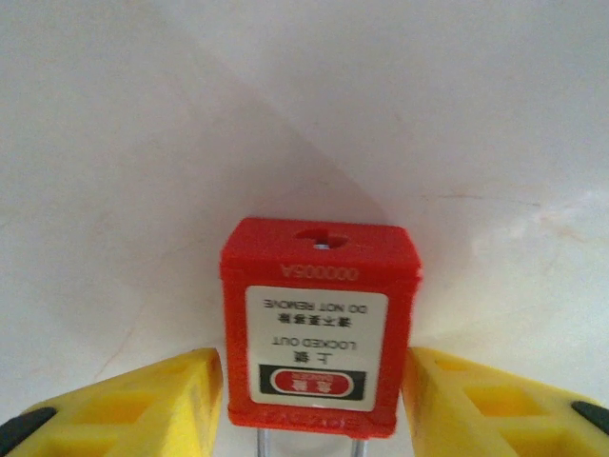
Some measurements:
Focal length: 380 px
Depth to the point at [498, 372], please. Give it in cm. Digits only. 7.5
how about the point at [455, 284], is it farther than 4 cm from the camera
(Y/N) Y.
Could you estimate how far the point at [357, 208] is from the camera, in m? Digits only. 0.085
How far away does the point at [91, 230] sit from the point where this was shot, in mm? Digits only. 92
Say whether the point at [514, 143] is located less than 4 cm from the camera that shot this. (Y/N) N.
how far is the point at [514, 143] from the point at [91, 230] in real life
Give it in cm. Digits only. 10.0
